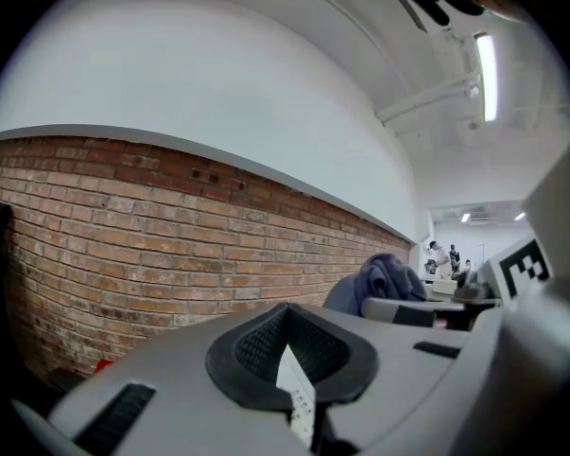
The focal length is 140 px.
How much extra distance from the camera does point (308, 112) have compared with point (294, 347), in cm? 58.5 cm
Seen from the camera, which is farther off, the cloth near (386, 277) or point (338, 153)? point (338, 153)
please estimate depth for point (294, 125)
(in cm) 60.9 cm
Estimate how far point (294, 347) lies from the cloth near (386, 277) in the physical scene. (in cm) 12.7 cm
